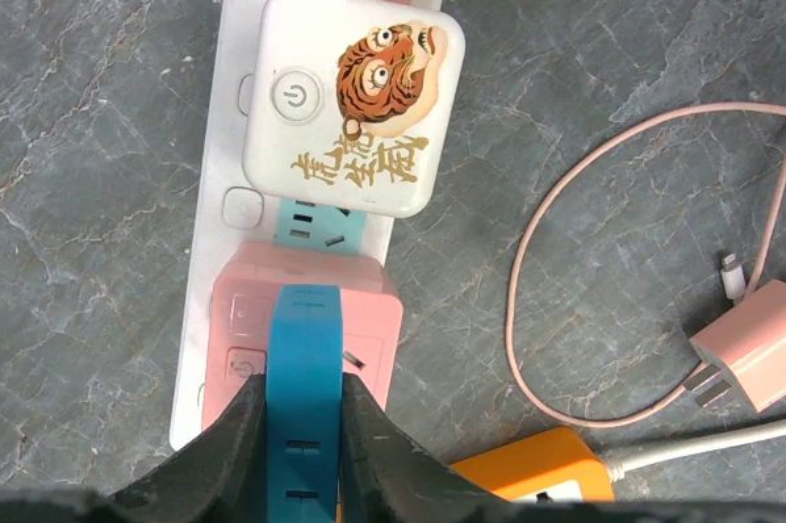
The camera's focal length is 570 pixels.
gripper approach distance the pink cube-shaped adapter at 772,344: 5.8 centimetres
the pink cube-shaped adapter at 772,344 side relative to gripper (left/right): right
